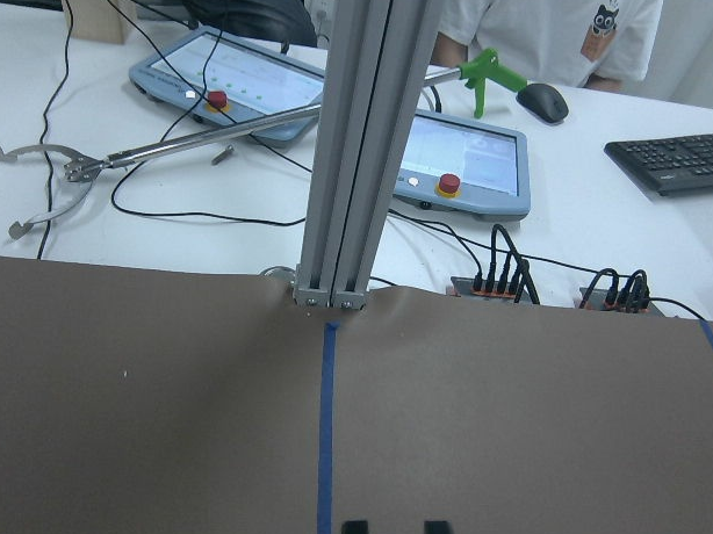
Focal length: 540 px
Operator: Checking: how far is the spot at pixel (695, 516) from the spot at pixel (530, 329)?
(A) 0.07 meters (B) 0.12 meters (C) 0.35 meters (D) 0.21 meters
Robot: D
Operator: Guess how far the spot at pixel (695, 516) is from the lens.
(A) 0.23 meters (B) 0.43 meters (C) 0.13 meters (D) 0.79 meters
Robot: B
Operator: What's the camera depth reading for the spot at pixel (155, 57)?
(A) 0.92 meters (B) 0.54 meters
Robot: A
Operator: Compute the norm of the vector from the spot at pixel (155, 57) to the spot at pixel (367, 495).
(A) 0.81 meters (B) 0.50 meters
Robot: A
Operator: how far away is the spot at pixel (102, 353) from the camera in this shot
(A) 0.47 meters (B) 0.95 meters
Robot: A
